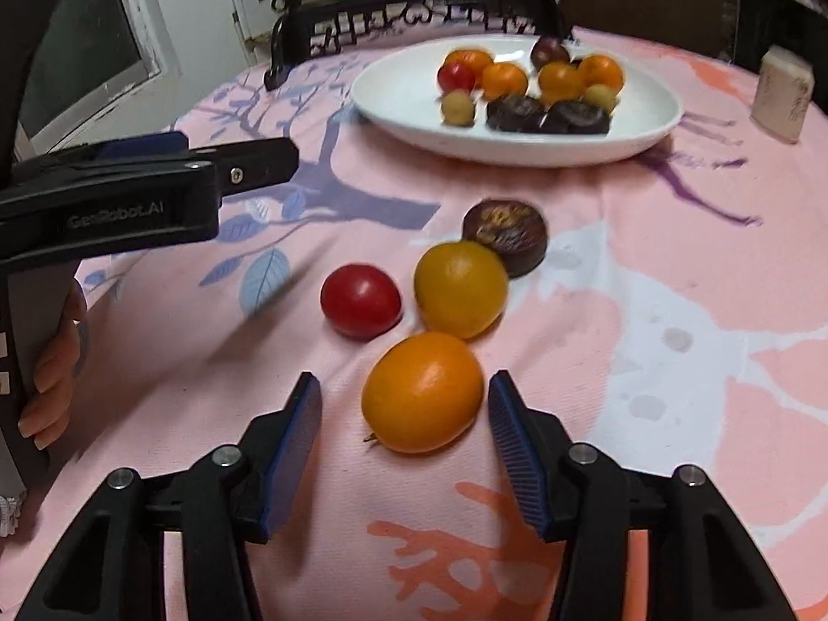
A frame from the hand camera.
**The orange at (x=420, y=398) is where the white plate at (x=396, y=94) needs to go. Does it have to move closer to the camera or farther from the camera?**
Closer

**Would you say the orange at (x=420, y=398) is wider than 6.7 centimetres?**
No

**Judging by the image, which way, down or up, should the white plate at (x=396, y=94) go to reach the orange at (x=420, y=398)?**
Down

